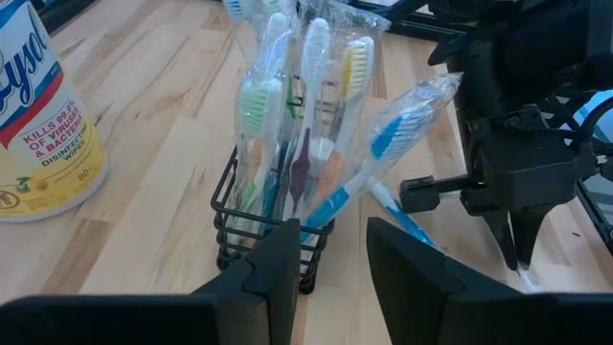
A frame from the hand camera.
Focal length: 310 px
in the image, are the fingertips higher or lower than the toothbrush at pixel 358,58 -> lower
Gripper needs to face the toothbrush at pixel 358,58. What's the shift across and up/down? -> right: 1.4 cm / up: 5.7 cm
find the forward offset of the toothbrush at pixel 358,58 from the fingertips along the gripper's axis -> 6.2 cm
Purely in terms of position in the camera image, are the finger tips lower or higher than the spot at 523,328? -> higher
